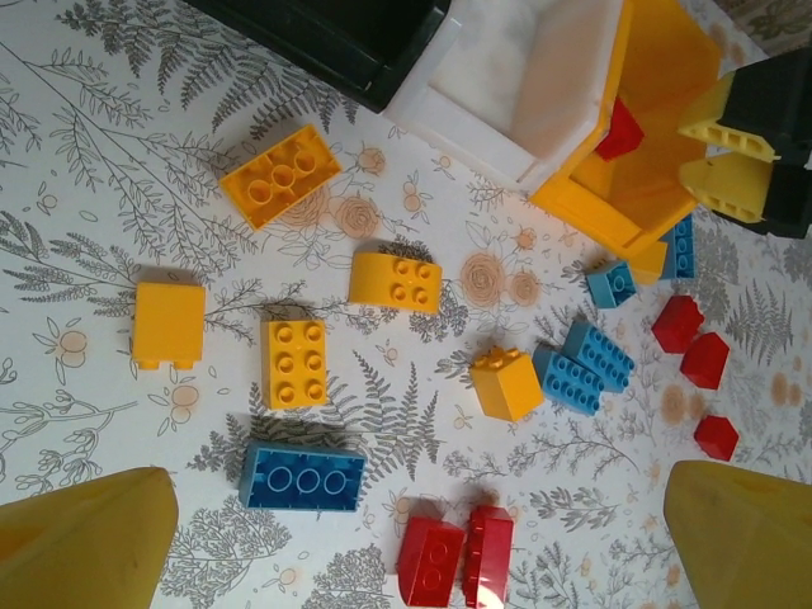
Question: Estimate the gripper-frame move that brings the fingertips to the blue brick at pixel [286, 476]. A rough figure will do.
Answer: Left: 7 centimetres / down: 13 centimetres / forward: 13 centimetres.

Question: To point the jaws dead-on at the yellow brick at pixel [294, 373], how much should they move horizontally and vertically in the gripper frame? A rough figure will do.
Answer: Left: 7 centimetres / down: 8 centimetres.

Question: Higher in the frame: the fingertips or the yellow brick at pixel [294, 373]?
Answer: The yellow brick at pixel [294, 373].

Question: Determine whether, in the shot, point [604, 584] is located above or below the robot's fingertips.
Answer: Below.

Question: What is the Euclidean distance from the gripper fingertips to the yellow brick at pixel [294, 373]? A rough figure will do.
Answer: 19 centimetres.

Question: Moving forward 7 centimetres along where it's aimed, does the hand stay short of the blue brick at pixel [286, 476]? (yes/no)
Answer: Yes.

